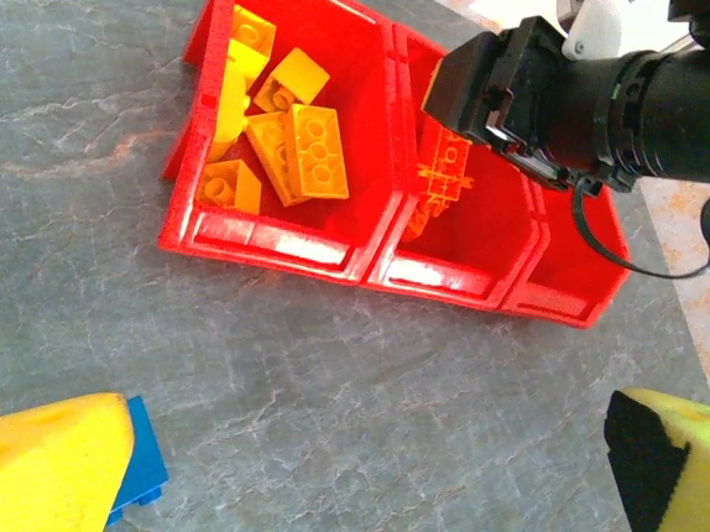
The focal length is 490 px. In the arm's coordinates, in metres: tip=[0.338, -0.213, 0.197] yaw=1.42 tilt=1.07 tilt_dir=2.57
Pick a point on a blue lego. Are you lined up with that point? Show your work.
Blue lego: pixel (146, 473)
Where the gripper would land, going straight down: (155, 453)
Offset right in the picture: about -0.002 m
Offset up in the picture: about -0.007 m
Picture right, in the arm's axes = (cos(yaw), sin(yaw)) = (cos(1.42), sin(1.42)) = (0.150, 0.989)
Picture up, in the arm's axes = (-sin(yaw), cos(yaw)) = (-0.989, 0.150)
Move = offset right * picture right + offset up * picture up = -0.002 * (0.150, 0.989) + (-0.007) * (-0.989, 0.150) = (0.007, -0.003) m
New position = tip + move = (0.338, -0.213) + (0.007, -0.003) = (0.345, -0.216) m
Length of the move = sqrt(0.007^2 + (-0.003)^2) = 0.008 m
Lined up (within 0.02 m)? 0.008 < 0.02, so yes
